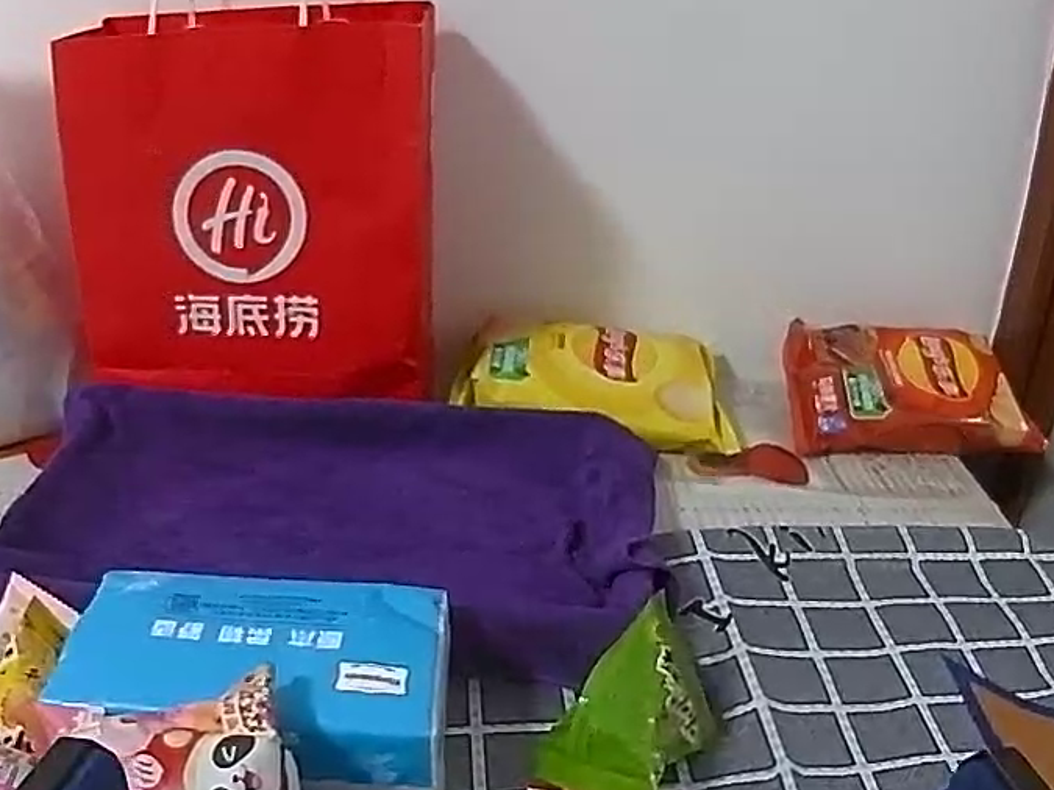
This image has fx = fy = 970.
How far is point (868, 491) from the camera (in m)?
0.611
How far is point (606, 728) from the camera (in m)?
0.354
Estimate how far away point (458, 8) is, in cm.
58.2
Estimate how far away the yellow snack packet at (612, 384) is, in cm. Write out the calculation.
Real size ≈ 17.0 cm
Edge pixels: (469, 366), (722, 399)
Size in the image = √((722 − 469)² + (399 − 366)²) = 255 px
Distance = focal length × real size ÷ size in the image = 970 × 17.0 ÷ 255 = 64.7 cm
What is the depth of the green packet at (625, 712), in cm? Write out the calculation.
Real size ≈ 4.9 cm
Edge pixels: (587, 680), (682, 759)
Size in the image = √((682 − 587)² + (759 − 680)²) = 124 px
Distance = focal length × real size ÷ size in the image = 970 × 4.9 ÷ 124 = 38.3 cm
